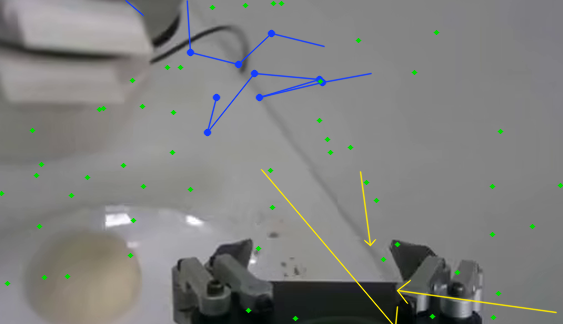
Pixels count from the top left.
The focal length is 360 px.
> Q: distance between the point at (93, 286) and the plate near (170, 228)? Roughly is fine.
0.08 meters
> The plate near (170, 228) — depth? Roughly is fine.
0.37 meters
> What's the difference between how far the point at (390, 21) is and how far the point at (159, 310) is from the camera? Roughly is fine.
0.17 meters
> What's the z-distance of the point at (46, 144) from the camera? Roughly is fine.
0.35 meters
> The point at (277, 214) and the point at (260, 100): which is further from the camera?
The point at (260, 100)
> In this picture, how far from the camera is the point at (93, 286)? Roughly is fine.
0.31 meters
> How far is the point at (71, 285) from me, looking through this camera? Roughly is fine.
0.31 meters
